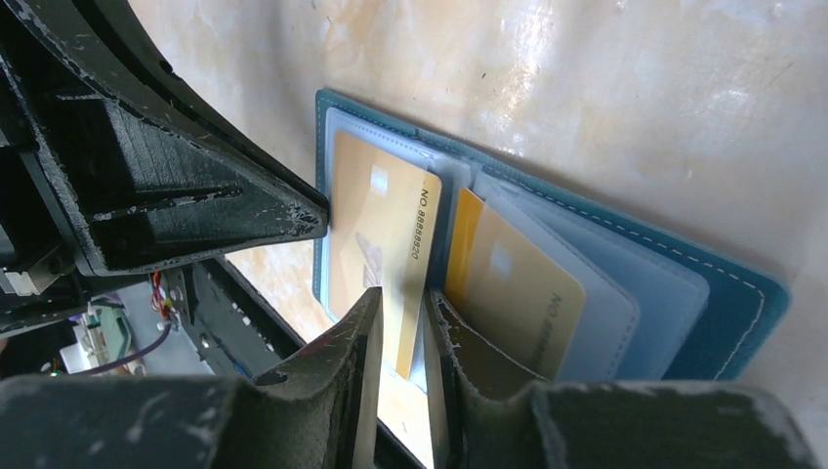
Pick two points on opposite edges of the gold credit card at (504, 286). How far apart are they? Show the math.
Actual size ≈ 4.4 cm
Edge pixels: (452, 243), (570, 340)
Apparent size = √((570 − 452)² + (340 − 243)²) = 153 px
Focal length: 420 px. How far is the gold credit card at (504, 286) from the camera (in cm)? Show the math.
Depth = focal length × actual size ÷ apparent size = 420 × 4.4 ÷ 153 = 12.1 cm
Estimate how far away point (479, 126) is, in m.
0.12
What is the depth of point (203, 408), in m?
0.03
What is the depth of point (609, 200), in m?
0.10
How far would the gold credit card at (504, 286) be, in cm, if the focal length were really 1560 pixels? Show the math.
Depth = focal length × actual size ÷ apparent size = 1560 × 4.4 ÷ 153 = 44.9 cm
